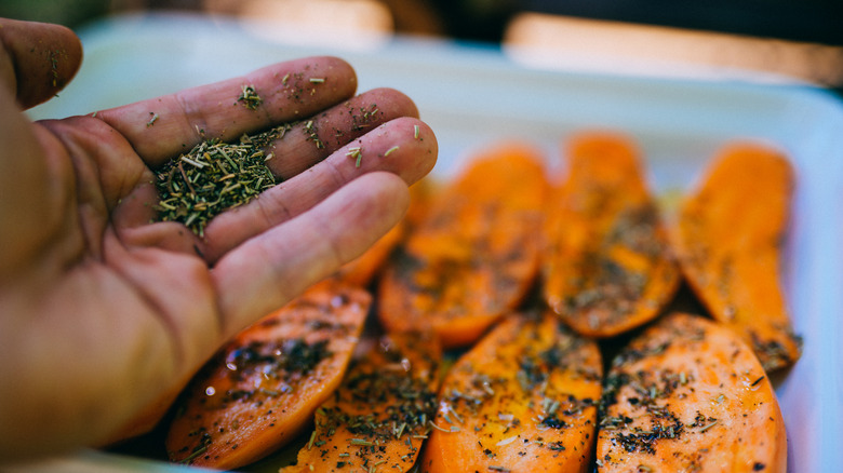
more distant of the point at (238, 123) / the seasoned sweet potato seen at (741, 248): The seasoned sweet potato seen at (741, 248)
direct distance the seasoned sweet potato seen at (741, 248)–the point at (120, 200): 23 cm
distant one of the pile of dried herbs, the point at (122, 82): The point at (122, 82)
